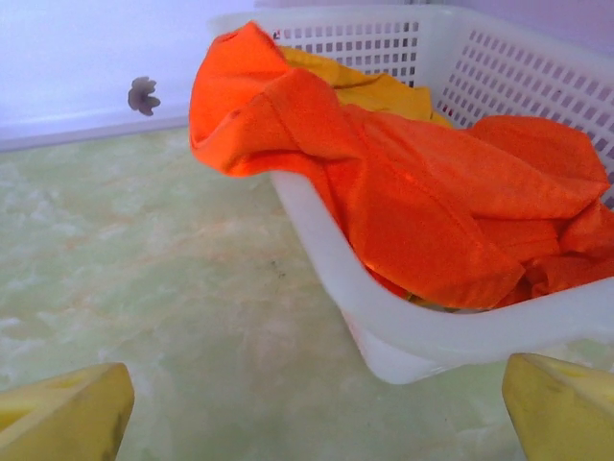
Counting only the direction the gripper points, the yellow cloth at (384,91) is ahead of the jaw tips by 30.5 centimetres.
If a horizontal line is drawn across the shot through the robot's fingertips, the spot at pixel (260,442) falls below it.
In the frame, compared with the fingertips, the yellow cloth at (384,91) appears higher.
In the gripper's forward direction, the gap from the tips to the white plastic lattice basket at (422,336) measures 1.5 centimetres.
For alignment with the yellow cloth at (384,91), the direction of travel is right.
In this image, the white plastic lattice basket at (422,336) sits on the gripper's right.
